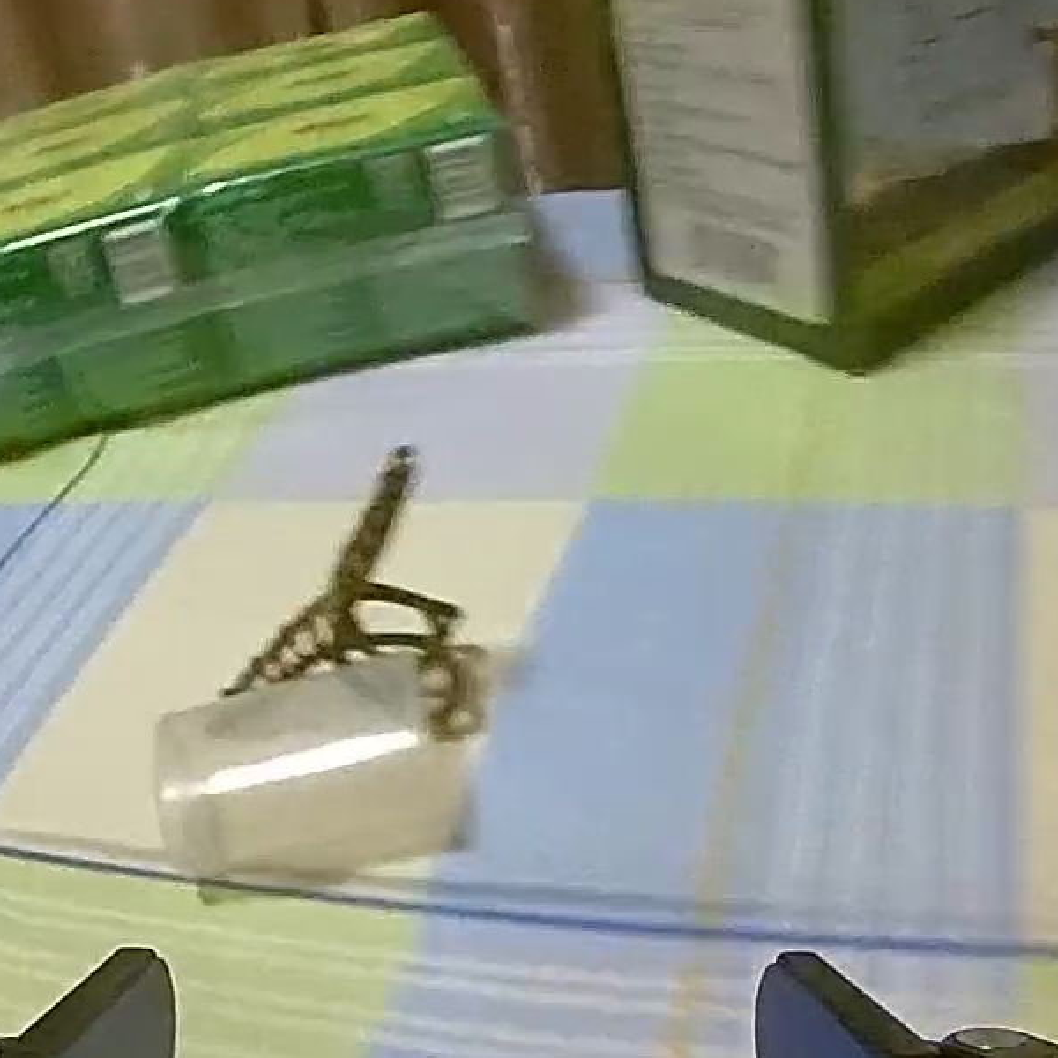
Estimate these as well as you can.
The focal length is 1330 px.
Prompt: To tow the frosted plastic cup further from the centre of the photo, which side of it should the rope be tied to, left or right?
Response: left

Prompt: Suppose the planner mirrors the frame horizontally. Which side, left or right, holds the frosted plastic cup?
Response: right

